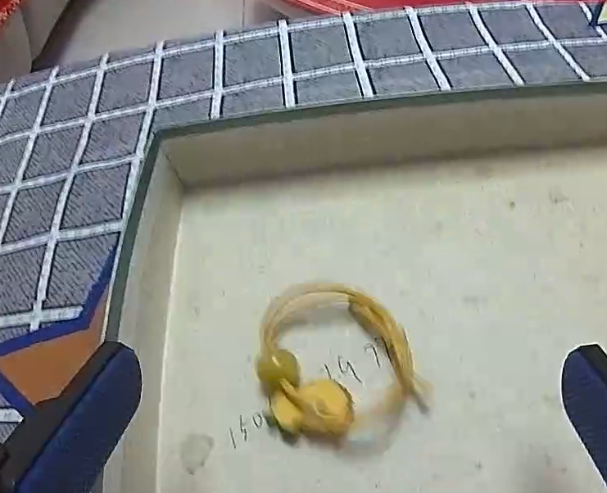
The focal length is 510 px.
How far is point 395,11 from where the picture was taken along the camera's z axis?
0.284 metres

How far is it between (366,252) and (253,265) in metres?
0.043

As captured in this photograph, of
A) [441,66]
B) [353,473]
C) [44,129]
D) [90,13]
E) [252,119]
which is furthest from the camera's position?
[90,13]

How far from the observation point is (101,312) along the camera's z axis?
0.633 feet

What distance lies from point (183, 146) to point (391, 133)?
0.278ft

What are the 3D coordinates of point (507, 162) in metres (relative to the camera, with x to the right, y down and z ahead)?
(0.086, -0.035, 0.199)

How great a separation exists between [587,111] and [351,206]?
11.0 centimetres

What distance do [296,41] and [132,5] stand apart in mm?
1557

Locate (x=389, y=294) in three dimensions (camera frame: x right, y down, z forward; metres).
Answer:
(0.030, 0.017, 0.175)

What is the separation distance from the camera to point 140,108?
269mm

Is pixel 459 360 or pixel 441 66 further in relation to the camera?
pixel 441 66

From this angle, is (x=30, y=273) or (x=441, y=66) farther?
(x=441, y=66)

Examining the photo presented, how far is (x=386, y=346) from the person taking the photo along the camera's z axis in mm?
163

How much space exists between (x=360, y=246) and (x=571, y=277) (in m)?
0.080

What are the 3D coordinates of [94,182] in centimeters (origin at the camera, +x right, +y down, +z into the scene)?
(-10.5, -3.0, 23.7)

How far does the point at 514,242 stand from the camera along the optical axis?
178mm

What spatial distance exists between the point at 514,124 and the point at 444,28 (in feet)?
0.369

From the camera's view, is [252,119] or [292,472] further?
[252,119]

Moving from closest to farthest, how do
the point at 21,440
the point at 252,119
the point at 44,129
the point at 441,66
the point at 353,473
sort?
the point at 21,440 → the point at 353,473 → the point at 252,119 → the point at 441,66 → the point at 44,129

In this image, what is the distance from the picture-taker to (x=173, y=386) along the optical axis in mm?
169

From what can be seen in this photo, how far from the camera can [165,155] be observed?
20.1 centimetres

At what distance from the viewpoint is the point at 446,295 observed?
17.1 centimetres

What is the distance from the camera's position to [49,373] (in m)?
0.180
